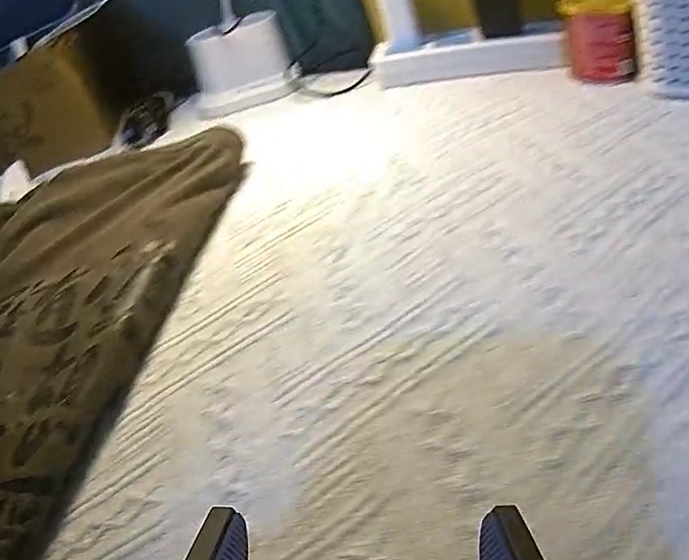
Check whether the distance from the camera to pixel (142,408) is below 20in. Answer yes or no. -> Yes
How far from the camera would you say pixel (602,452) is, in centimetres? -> 15.8
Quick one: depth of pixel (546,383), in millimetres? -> 185
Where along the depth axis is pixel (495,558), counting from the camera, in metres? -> 0.099
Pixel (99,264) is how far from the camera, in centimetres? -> 31.1
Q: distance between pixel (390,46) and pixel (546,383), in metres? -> 0.377
